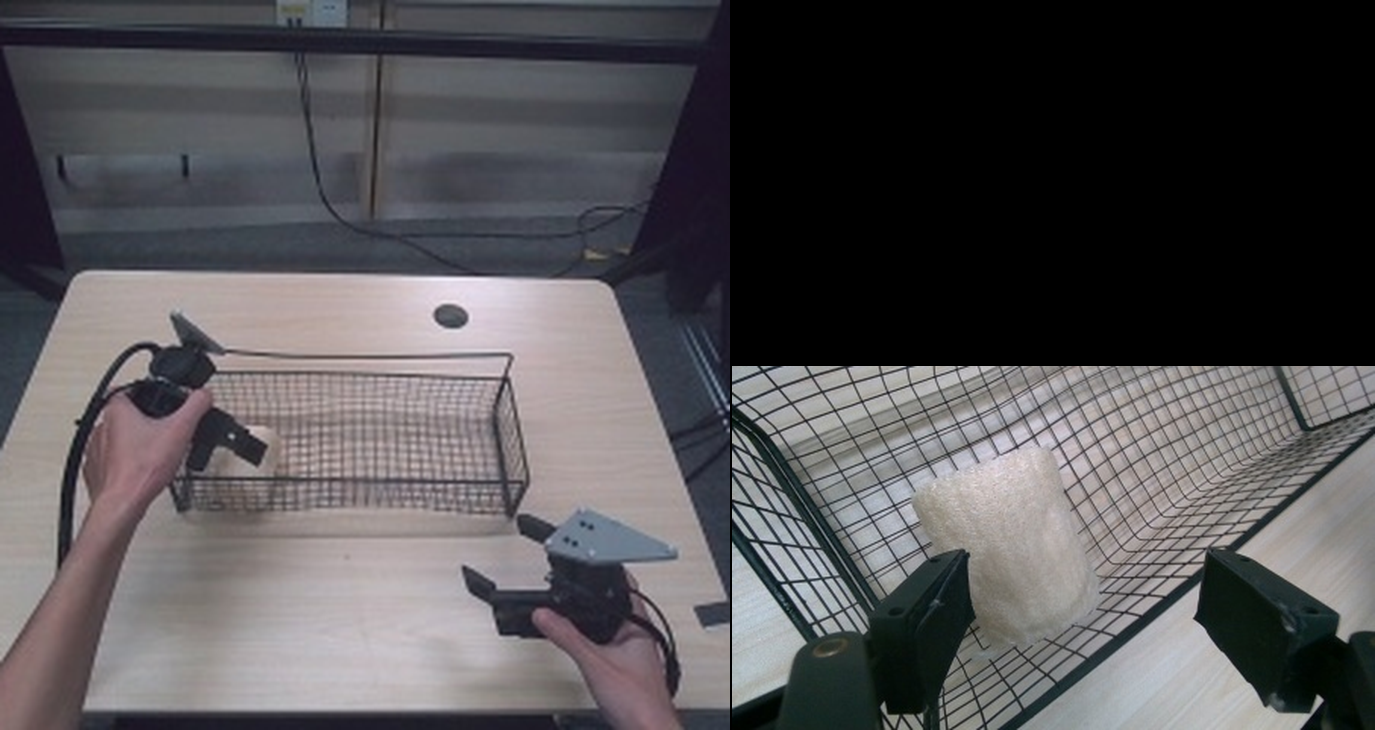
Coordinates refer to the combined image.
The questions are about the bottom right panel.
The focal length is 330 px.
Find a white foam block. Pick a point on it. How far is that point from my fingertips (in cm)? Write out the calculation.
Where the fingertips would meet: pixel (1081, 569), depth ~ 11.4 cm
White foam block: pixel (1009, 544), depth ~ 12.7 cm
Ahead = object depth - fingertip depth = 12.7 - 11.4 = 1.3 cm
Right of the fingertips ~ -2.7 cm
Down from the fingertips ~ -0.9 cm
Distance = sqrt(ahead**2 + right**2 + down**2) = sqrt(1.3**2 + (-2.7)**2 + (-0.9)**2) = 3.1 cm
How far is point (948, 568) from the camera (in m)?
0.08
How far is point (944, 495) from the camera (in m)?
0.12
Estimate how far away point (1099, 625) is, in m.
0.21
